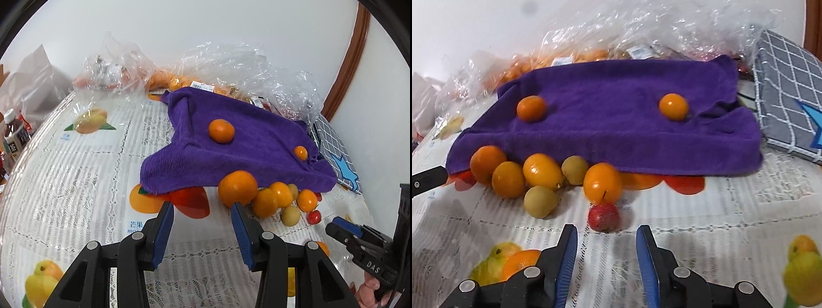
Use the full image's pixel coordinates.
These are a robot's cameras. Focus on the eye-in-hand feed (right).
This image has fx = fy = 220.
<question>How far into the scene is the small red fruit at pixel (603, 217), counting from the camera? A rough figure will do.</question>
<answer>approx. 15 cm</answer>
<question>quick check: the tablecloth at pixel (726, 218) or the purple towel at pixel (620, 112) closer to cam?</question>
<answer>the tablecloth</answer>
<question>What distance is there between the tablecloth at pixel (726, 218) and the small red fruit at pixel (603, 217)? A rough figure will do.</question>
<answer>approx. 10 cm</answer>
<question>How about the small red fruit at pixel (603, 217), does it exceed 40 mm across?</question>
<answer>no</answer>
